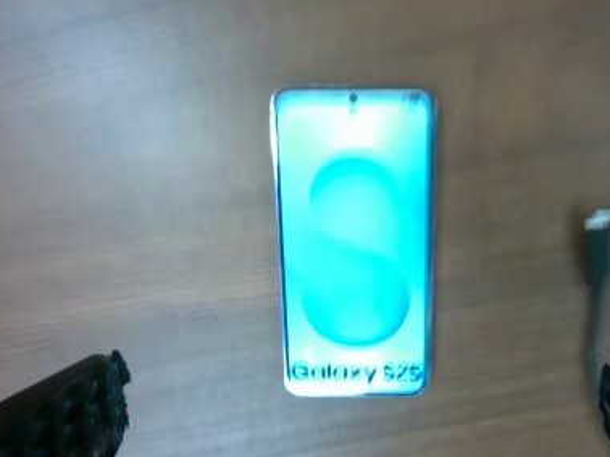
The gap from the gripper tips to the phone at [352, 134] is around 14.5 cm.
